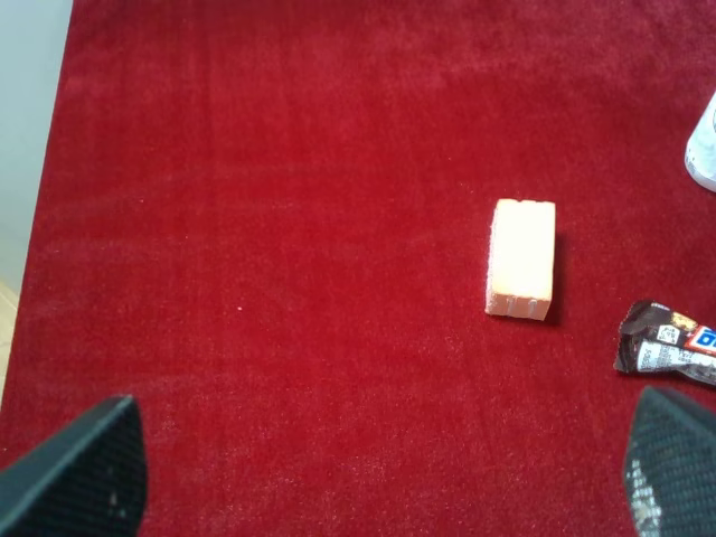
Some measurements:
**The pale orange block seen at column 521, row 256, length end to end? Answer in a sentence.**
I make the pale orange block seen at column 521, row 256 about 7.0 centimetres.

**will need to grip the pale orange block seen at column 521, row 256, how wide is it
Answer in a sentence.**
My estimate is 3.5 centimetres.

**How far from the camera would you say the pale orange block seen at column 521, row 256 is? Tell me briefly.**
Approximately 38.3 centimetres.

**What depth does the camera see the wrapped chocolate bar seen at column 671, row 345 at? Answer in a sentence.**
It's roughly 35.6 centimetres from the lens.

